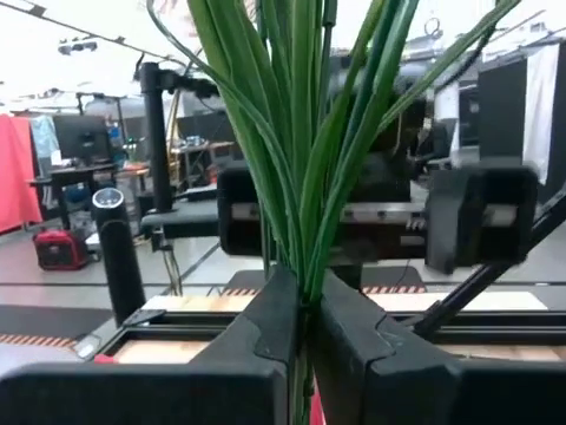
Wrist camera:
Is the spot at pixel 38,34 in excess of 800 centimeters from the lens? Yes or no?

No

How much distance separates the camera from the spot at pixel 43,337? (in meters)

Estimated at 2.365 meters.

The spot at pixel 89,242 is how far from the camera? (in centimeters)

Estimated at 350.4 centimeters.

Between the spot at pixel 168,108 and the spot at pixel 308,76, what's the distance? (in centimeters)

They're about 100.9 centimeters apart.

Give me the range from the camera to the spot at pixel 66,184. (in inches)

139.7 inches.

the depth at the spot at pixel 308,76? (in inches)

Somewhere near 3.8 inches.

